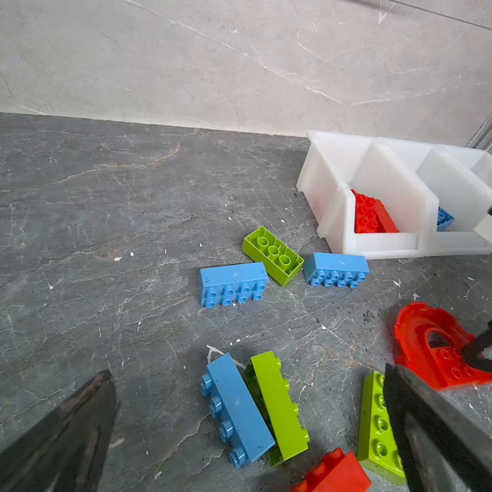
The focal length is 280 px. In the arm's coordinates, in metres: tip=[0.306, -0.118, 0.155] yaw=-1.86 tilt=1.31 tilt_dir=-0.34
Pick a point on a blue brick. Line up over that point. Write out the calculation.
Blue brick: pixel (244, 431)
Spot straight below the gripper: (213, 476)
Error right in the picture ≈ 0.016 m
Error up in the picture ≈ 0.017 m
Picture right, in the arm's axes = (cos(yaw), sin(yaw)) = (cos(-1.86), sin(-1.86)) = (-0.285, -0.958)
Picture up, in the arm's axes = (-sin(yaw), cos(yaw)) = (0.958, -0.285)
Move = error right × picture right + error up × picture up = 0.016 × (-0.285, -0.958) + 0.017 × (0.958, -0.285) = (0.012, -0.020) m
Target = tip + move = (0.306, -0.118) + (0.012, -0.020) = (0.318, -0.138) m
Distance to move = √(0.012² + (-0.020)²) = 0.023 m
Lined up already (within 0.02 m)? 0.023 ≥ 0.02, so no
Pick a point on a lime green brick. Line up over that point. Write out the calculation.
Lime green brick: pixel (269, 386)
Spot straight below the gripper: (213, 476)
Error right in the picture ≈ 0.034 m
Error up in the picture ≈ 0.044 m
Picture right, in the arm's axes = (cos(yaw), sin(yaw)) = (cos(-1.86), sin(-1.86)) = (-0.285, -0.958)
Picture up, in the arm's axes = (-sin(yaw), cos(yaw)) = (0.958, -0.285)
Move = error right × picture right + error up × picture up = 0.034 × (-0.285, -0.958) + 0.044 × (0.958, -0.285) = (0.032, -0.045) m
Target = tip + move = (0.306, -0.118) + (0.032, -0.045) = (0.338, -0.163) m
Distance to move = √(0.032² + (-0.045)²) = 0.055 m
Lined up already (within 0.02 m)? 0.055 ≥ 0.02, so no
